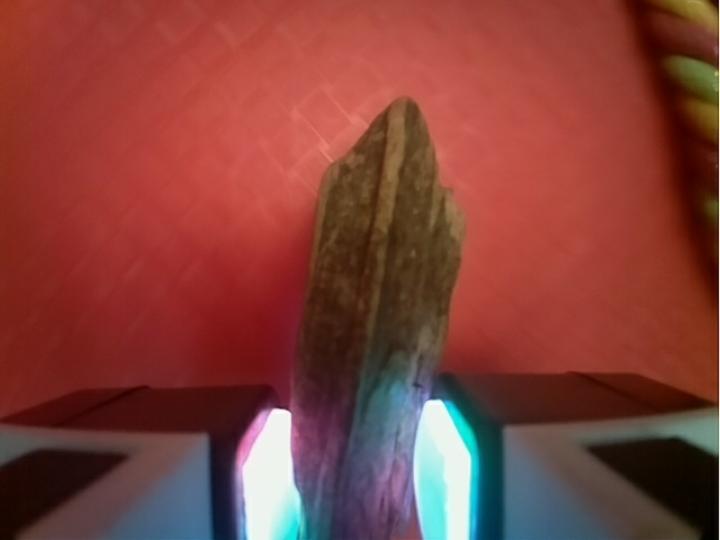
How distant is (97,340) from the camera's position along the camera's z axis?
0.277 ft

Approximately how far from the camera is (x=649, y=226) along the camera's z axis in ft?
0.290

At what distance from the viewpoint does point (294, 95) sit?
7.9cm

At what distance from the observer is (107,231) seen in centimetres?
8.1

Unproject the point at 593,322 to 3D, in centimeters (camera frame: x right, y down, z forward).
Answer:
(6.4, 1.2, 9.1)

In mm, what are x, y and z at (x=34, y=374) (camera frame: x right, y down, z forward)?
(-75, 24, 85)

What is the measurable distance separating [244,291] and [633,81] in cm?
10.7

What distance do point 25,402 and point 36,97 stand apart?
73 millimetres

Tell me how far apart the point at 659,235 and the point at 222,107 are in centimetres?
11.1

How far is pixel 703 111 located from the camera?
2.96 inches

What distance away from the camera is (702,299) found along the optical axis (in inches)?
3.63

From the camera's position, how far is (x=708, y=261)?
0.294 feet

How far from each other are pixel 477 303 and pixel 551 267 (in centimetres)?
2.0

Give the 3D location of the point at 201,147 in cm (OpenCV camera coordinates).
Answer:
(-3.0, -2.8, 7.9)

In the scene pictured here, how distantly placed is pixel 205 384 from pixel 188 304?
0.020 meters

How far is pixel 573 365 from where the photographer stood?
92mm

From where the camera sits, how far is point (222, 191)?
0.266 feet

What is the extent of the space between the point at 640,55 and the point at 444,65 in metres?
0.052
